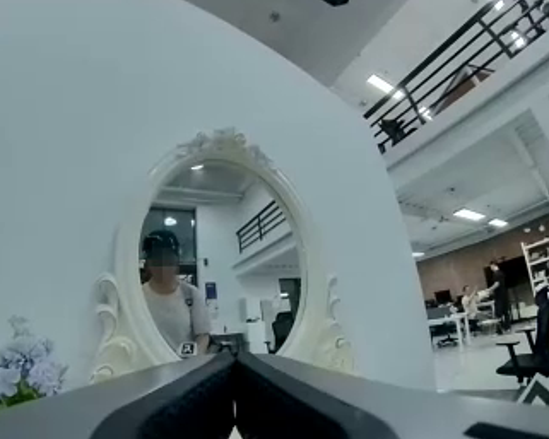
<question>camera to the point at 36,180 longer than camera to the point at 313,115?</question>
<answer>No</answer>
<question>is the point at 38,118 behind the point at 315,28 depth-wise</question>
<answer>No</answer>
<question>In this image, is the point at 129,151 over 800 mm away from the camera?</question>
<answer>No</answer>
<question>Compute the depth difference, the point at 74,38 minus the point at 93,236.</question>
<answer>154 mm</answer>
